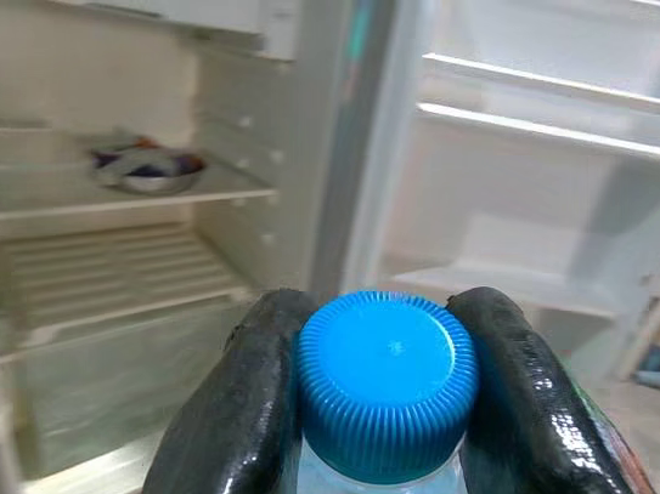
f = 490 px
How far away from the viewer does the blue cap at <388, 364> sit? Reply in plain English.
From where the picture was taken, the blue cap at <388, 364> is about 7 cm away.
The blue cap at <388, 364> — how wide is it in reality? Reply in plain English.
Side to side, the width of the blue cap at <388, 364> is about 3 cm.
